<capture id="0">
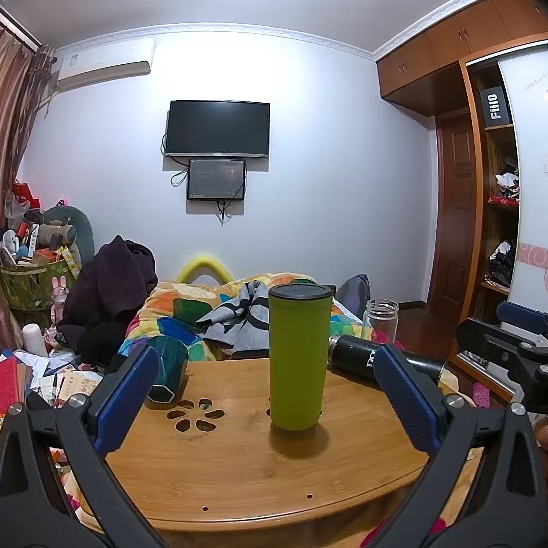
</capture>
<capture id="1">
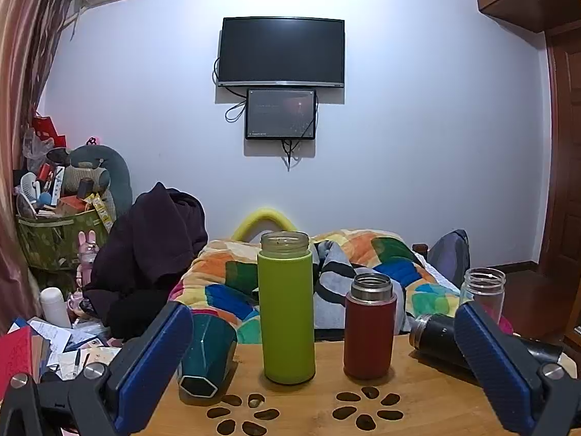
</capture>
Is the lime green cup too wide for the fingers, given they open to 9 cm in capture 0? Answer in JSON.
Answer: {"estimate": false}
